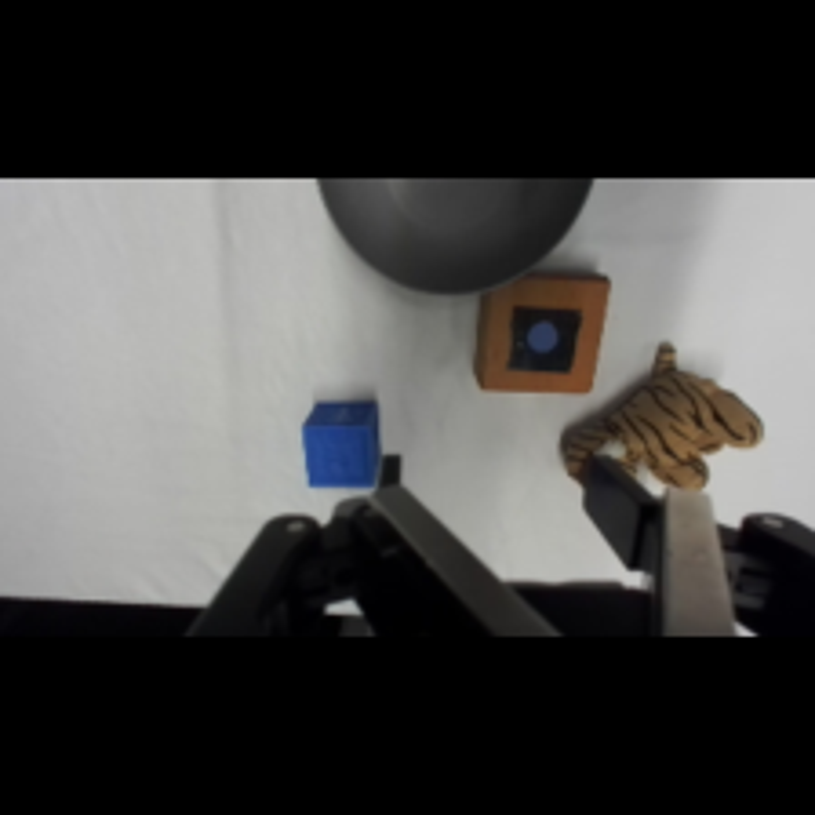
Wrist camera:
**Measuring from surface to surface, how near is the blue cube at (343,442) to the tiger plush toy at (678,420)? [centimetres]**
16

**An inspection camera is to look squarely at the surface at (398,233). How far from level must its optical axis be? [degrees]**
41

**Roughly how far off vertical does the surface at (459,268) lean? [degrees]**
29

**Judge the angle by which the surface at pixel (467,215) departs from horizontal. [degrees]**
4

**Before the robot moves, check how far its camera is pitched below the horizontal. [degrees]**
70

